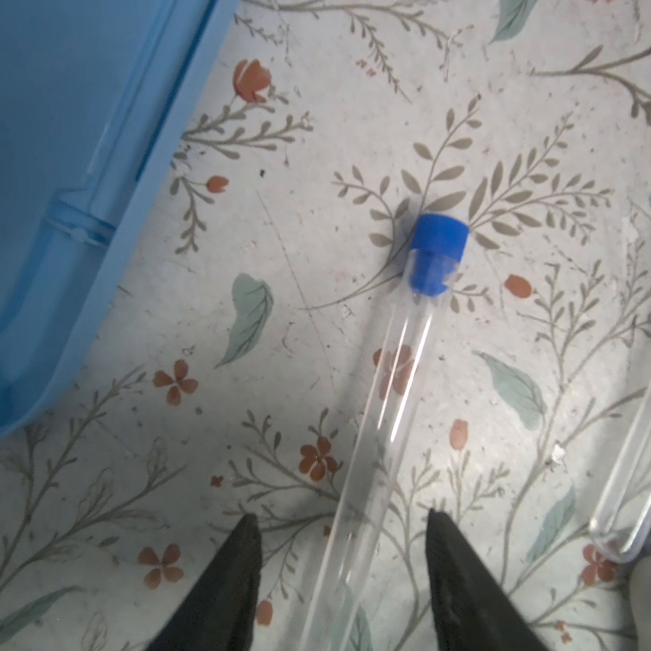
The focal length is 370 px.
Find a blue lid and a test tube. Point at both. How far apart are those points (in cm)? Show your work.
Blue lid: pixel (427, 238), depth ≈ 10.4 cm
Test tube: pixel (420, 297), depth ≈ 11.7 cm
Offset in the image plane ≈ 1.5 cm
Depth offset = 11.7 - 10.4 = 1.3 cm
Straight-line distance = sqrt(offset in the image plane^2 + depth offset^2) = sqrt(1.5^2 + 1.3^2) = 2.0 cm
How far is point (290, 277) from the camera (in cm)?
11.4
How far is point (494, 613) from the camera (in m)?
0.063
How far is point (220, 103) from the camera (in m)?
0.110
